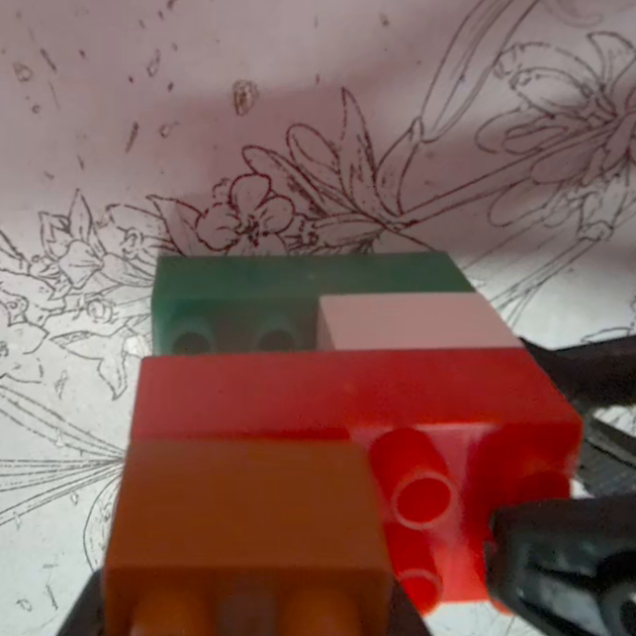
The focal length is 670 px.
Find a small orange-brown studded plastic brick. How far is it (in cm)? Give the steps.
Pixel: (250, 569)
Opposite edges: (105, 612), (386, 618)
Apparent size = sqrt((386 - 105)^2 + (618 - 612)^2) = 281 px
Physical size: about 3.1 cm
Depth = focal length * physical size / apparent size = 670 * 3.1 / 281 = 7.4 cm
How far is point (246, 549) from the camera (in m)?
0.074
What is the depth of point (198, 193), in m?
0.139
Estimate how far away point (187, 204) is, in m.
0.140
